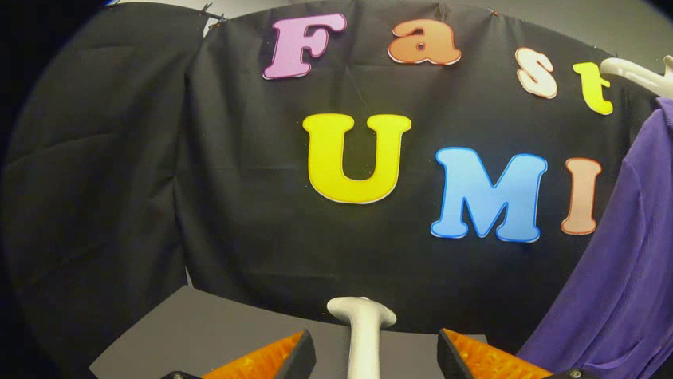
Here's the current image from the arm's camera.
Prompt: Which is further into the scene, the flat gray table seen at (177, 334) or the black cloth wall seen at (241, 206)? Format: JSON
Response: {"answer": "black cloth wall"}

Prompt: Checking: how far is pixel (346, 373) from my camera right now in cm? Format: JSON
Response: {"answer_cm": 23}

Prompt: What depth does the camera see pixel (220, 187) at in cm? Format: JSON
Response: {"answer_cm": 75}

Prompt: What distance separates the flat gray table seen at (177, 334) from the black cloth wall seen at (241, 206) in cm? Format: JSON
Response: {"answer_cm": 53}

